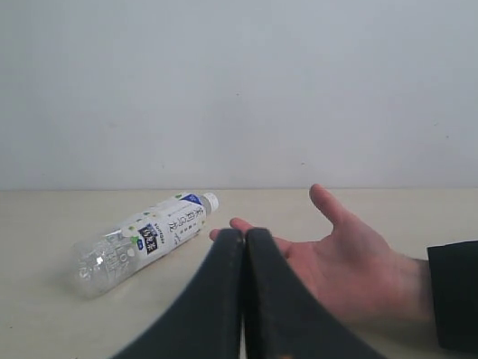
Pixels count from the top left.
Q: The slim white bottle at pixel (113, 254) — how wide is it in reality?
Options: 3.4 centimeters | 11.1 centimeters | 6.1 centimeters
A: 6.1 centimeters
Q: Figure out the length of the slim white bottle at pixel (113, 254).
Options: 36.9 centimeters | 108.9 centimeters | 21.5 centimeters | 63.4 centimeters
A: 21.5 centimeters
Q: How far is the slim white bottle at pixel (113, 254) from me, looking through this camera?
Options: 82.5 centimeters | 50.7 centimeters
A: 50.7 centimeters
